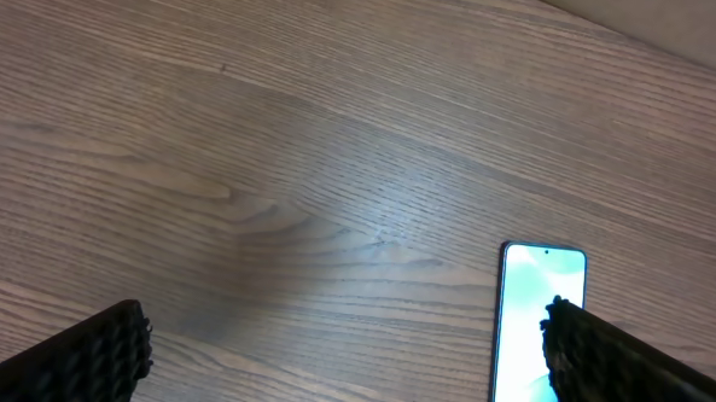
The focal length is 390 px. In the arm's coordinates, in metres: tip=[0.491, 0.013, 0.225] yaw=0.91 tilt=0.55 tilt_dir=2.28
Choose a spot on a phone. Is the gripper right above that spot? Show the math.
Phone: at (543, 269)
Where the gripper would land: (300, 250)
Gap right in the image: about 0.208 m
Gap up in the image: about -0.016 m
Image right, in the arm's axes = (cos(yaw), sin(yaw)) = (cos(0.91), sin(0.91)) = (0.614, 0.790)
Image up, in the arm's axes = (-sin(yaw), cos(yaw)) = (-0.790, 0.614)
Move = gap right * image right + gap up * image up = 0.208 * (0.614, 0.790) + (-0.016) * (-0.790, 0.614) = (0.140, 0.154) m
New position = tip + move = (0.491, 0.013) + (0.140, 0.154) = (0.631, 0.167) m
Length of the move = sqrt(0.140^2 + 0.154^2) = 0.208 m
Lined up (within 0.02 m)? 0.208 >= 0.02, so no
